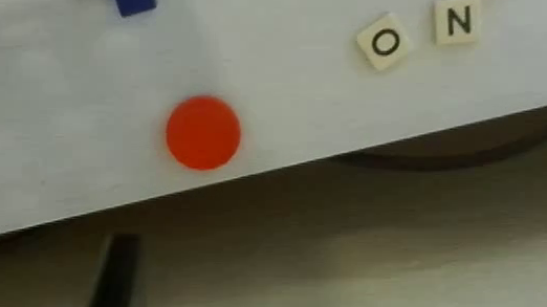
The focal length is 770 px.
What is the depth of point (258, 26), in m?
0.319
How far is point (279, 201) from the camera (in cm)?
46.2
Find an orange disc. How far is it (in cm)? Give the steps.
Location: (203, 133)
Endpoints: (203, 95), (203, 170)
Apparent span = 170 - 95 = 75 px
Actual span ≈ 3.2 cm
Depth = focal length * actual span / apparent span = 770 * 3.2 / 75 = 32.9 cm
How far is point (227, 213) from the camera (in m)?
0.461
